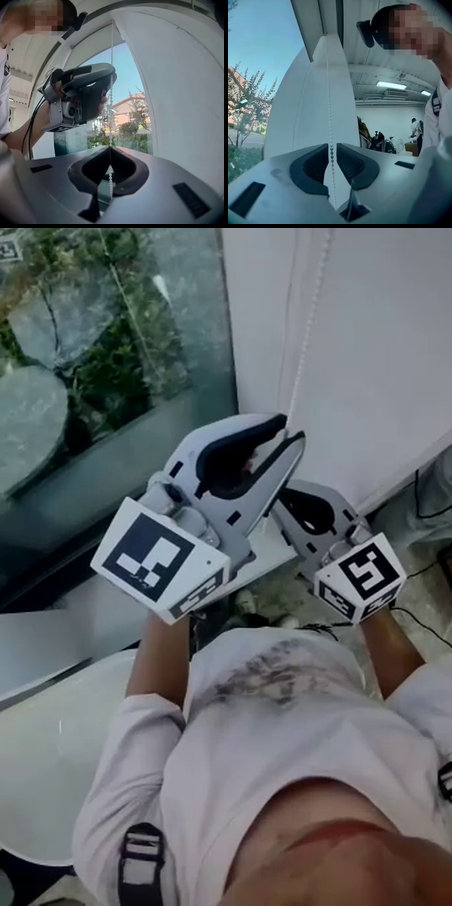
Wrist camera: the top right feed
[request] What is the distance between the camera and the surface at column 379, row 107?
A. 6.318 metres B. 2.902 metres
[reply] B.
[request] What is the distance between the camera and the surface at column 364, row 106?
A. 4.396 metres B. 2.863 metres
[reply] B.
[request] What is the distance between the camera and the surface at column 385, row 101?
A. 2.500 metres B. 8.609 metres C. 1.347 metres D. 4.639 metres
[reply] A.
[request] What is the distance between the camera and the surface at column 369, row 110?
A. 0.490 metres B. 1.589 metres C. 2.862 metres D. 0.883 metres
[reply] C.
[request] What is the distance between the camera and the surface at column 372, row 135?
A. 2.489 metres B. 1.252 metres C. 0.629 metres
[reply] A.
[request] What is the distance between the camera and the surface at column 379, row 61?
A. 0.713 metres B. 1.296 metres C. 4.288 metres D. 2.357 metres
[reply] B.
